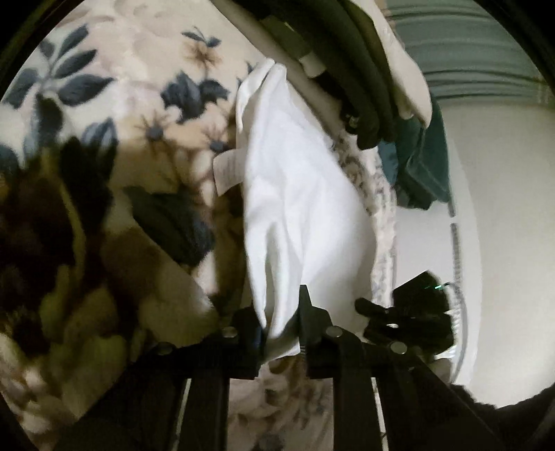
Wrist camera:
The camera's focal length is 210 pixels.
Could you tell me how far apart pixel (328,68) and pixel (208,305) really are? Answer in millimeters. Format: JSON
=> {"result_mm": 239}
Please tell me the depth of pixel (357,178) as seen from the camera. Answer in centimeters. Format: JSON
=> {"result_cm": 35.8}
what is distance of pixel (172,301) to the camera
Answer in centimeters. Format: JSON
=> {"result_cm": 8.6}
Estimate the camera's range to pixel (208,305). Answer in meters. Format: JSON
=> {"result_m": 0.102}
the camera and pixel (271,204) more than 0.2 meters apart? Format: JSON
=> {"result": false}
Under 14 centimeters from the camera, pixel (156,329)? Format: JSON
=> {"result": true}
